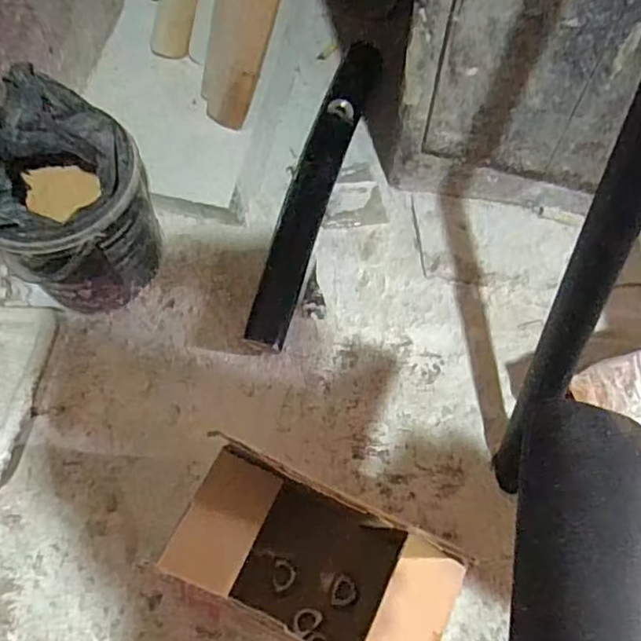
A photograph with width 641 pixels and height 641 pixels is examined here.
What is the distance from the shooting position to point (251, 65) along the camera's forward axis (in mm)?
505

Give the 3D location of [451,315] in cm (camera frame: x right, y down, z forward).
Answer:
(11.0, -0.4, 51.5)

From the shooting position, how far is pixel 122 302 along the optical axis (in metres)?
0.511

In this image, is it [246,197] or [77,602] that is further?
[246,197]

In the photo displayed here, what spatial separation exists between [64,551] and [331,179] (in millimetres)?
371

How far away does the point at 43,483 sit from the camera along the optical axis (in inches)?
17.91

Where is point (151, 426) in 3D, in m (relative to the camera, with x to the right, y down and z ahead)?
(-0.131, 0.082, 0.475)

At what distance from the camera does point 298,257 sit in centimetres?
52.6

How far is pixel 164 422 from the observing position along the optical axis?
1.564 feet

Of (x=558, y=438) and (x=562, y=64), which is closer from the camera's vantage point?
(x=558, y=438)

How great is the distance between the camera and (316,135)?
57.6cm

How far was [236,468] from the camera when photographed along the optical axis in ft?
1.306

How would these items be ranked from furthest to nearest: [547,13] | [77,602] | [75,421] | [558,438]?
[75,421], [77,602], [547,13], [558,438]

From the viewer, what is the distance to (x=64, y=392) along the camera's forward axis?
48.7 cm

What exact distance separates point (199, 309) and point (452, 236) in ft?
0.758

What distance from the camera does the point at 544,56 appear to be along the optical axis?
0.405m

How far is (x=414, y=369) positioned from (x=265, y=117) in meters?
0.288

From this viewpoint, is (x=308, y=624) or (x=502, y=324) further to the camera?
(x=502, y=324)

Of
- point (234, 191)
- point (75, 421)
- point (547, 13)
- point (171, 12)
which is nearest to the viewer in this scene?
point (547, 13)

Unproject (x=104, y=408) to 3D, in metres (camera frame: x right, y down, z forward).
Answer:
(-0.169, 0.069, 0.481)

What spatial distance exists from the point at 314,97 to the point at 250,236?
0.182 meters

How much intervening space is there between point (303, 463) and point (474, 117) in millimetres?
292
